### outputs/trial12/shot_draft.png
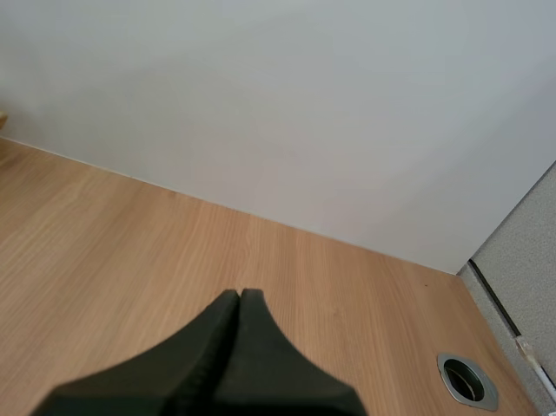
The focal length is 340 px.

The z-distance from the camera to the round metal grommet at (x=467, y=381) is 0.444 m.
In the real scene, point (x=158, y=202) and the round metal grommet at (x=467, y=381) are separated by 0.505 m, point to point.
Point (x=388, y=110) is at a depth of 0.464 m.
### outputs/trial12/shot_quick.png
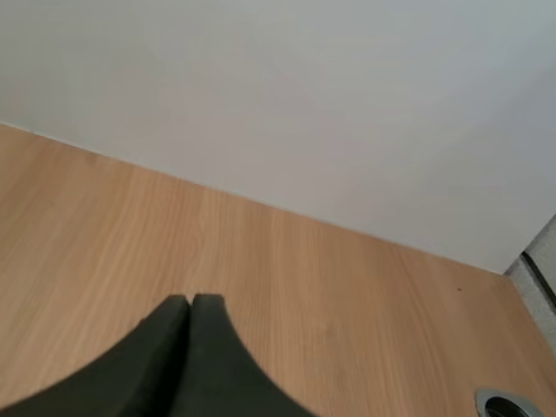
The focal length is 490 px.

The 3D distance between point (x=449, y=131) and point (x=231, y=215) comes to 0.252 m.
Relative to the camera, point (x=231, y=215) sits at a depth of 0.544 m.
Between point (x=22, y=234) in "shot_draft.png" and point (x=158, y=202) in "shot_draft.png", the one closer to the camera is point (x=22, y=234) in "shot_draft.png".
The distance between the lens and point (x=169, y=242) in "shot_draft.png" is 0.458 m.
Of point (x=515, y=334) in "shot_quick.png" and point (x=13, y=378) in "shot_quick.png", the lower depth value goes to point (x=13, y=378) in "shot_quick.png".
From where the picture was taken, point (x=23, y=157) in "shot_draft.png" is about 0.492 m away.
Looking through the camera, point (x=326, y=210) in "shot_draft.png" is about 0.562 m away.
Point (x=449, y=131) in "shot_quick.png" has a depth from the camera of 0.528 m.
